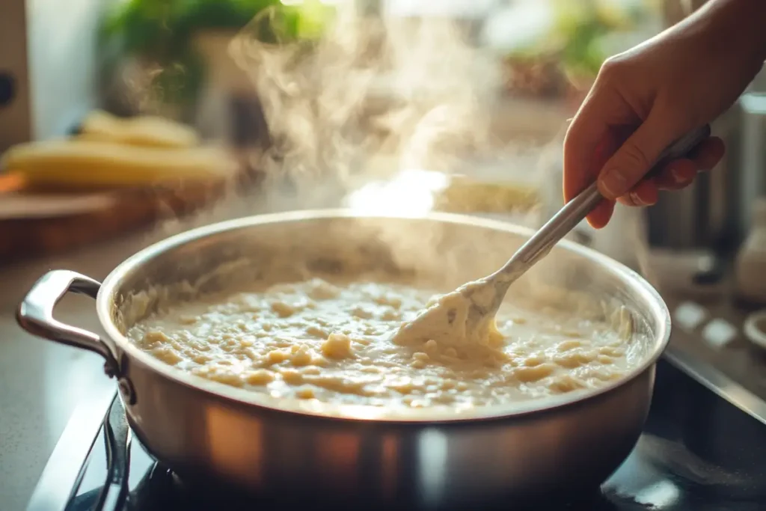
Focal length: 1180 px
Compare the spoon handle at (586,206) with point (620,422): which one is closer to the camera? point (620,422)
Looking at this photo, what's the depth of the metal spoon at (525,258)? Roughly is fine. 24 inches
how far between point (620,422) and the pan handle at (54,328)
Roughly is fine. 10 inches
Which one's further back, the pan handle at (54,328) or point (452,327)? point (452,327)
